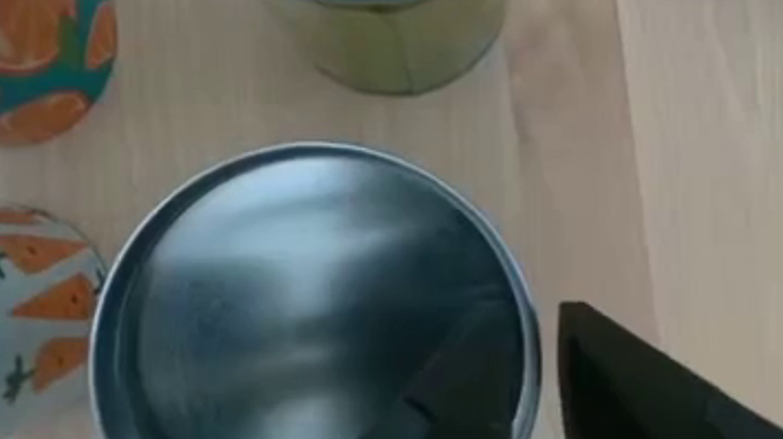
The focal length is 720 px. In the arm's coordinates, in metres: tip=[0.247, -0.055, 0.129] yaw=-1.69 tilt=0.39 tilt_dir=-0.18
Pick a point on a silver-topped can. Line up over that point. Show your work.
Silver-topped can: at (298, 318)
Going straight down, the gripper lands at: (488, 280)
Offset right in the image ≈ -0.037 m
Offset up in the image ≈ 0.003 m
Image right, in the arm's axes = (cos(yaw), sin(yaw)) = (cos(-1.69), sin(-1.69)) = (-0.119, -0.993)
Image up, in the arm's axes = (-sin(yaw), cos(yaw)) = (0.993, -0.119)
Move = offset right * image right + offset up * image up = -0.037 * (-0.119, -0.993) + 0.003 * (0.993, -0.119) = (0.007, 0.036) m
Goal = tip + move = (0.247, -0.055) + (0.007, 0.036) = (0.254, -0.019) m
Length of the move = sqrt(0.007^2 + 0.036^2) = 0.037 m
Lined up before moving (within 0.02 m)? 0.037 >= 0.02, so no
